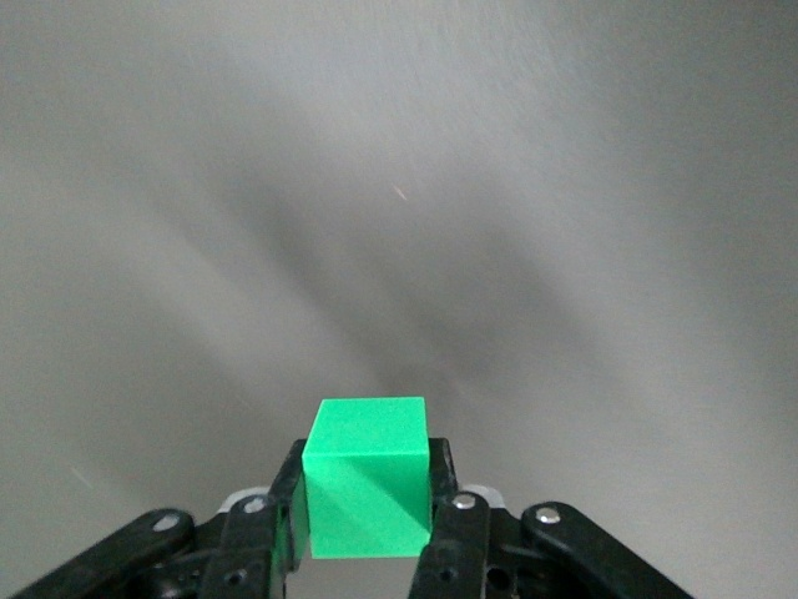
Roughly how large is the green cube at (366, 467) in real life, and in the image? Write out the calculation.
Real span ≈ 4.9 cm
Endpoints: (364, 398), (369, 557)
Apparent span = √((369 - 364)² + (557 - 398)²) = 159 px
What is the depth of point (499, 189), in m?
0.22
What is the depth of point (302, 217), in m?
0.23
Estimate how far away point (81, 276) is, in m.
0.25
